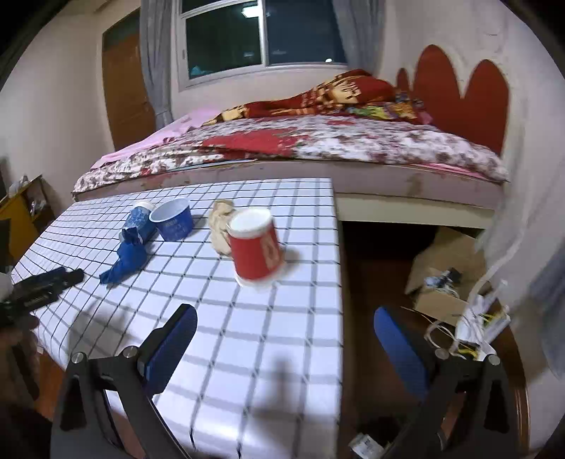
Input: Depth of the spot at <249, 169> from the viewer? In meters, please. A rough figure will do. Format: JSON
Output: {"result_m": 0.58}
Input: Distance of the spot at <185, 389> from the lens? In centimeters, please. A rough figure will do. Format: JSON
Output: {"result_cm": 16}
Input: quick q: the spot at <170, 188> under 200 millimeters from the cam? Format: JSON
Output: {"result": false}
